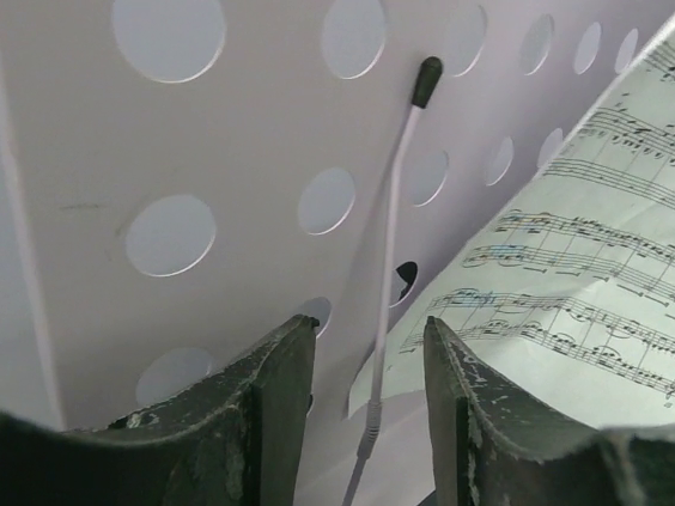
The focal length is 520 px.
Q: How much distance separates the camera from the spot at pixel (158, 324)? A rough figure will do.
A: 12 cm, roughly.
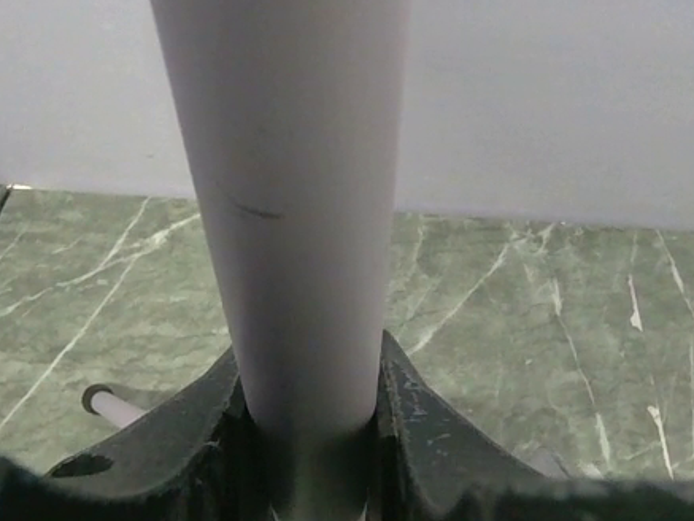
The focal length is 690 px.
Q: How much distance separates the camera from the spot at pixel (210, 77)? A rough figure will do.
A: 6 cm, roughly.
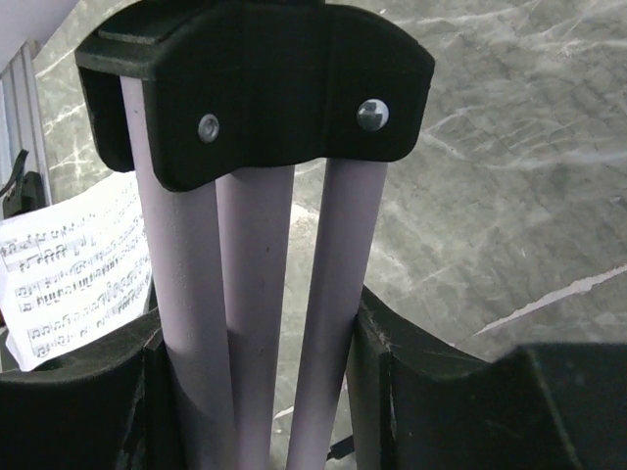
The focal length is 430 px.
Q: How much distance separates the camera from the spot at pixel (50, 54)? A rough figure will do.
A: 50 cm, roughly.
